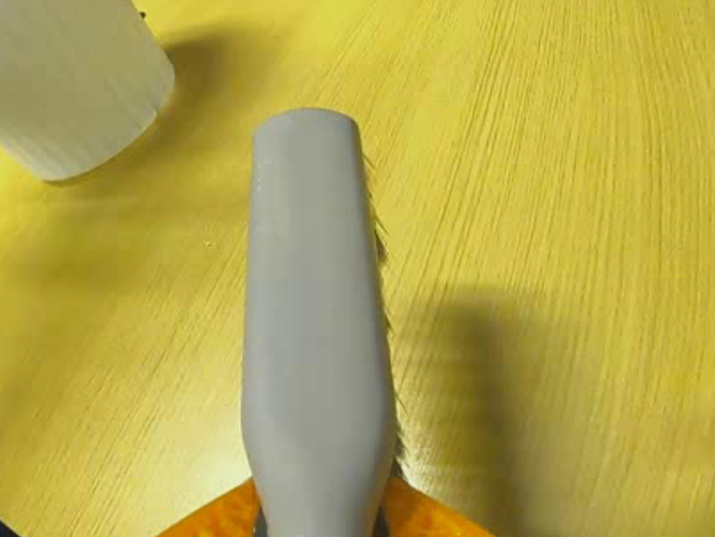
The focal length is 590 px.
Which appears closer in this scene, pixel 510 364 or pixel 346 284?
pixel 346 284

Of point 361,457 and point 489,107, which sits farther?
point 489,107

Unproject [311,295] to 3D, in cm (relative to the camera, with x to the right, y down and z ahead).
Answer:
(-0.9, 0.6, 11.5)

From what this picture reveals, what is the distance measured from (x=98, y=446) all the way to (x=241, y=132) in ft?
0.705

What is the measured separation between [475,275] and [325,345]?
0.442 ft

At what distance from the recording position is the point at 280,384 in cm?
10.5

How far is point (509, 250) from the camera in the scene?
0.234 meters

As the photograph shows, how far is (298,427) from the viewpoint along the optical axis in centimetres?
10.1

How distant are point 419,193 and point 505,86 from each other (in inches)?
3.52

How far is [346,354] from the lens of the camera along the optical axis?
109 millimetres

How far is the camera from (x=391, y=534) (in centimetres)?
10.7

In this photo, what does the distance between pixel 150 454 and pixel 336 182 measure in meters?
0.173

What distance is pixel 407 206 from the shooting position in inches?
10.32

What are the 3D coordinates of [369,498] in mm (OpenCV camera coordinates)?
(3, 46, 98)

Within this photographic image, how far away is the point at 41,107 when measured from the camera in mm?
319

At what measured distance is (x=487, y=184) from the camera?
0.256 metres

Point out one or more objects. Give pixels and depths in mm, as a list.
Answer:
- grey garbage bin [29, 61]: 290 mm

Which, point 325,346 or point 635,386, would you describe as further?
point 635,386
